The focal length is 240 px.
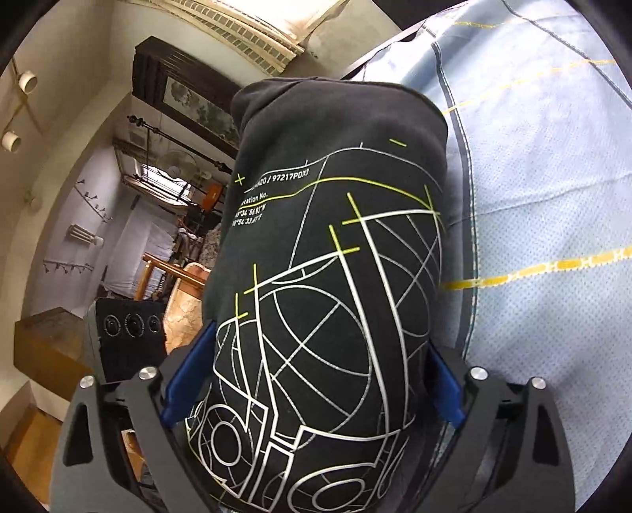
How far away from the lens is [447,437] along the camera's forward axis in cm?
6.5

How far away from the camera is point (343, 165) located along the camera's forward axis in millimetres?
86

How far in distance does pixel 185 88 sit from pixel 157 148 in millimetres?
1326

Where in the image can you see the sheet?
[552, 197]

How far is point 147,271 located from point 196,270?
0.665 ft

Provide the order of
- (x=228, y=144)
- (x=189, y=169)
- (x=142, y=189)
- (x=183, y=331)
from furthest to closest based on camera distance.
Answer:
(x=142, y=189) → (x=189, y=169) → (x=228, y=144) → (x=183, y=331)

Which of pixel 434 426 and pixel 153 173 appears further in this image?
pixel 153 173

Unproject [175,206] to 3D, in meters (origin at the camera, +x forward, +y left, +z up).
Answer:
(3.908, 2.559, 0.962)

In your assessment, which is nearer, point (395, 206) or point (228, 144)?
point (395, 206)

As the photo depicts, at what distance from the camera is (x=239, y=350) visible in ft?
0.260

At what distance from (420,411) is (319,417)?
50 millimetres

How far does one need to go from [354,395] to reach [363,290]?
3.3 cm

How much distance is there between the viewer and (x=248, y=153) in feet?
0.378

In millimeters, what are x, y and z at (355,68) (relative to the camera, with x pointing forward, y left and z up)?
(373, -86, 385)

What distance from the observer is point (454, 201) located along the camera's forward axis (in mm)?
112

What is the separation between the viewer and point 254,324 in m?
0.079

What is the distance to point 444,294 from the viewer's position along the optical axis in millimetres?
99

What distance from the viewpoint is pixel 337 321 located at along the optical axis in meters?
0.070
